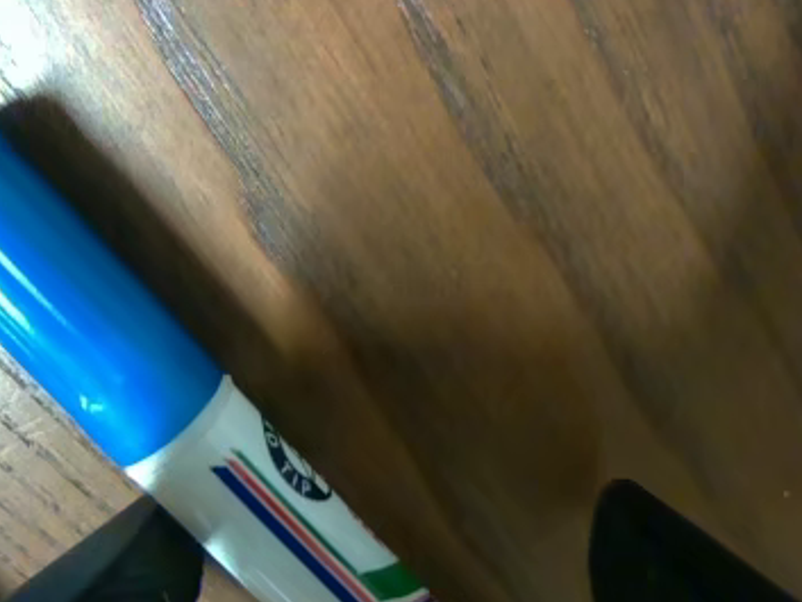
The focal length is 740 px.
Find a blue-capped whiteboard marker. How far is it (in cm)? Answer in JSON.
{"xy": [53, 328], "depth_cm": 7.3}
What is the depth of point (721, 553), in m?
0.074
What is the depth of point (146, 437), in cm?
7.7
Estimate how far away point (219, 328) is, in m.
0.089
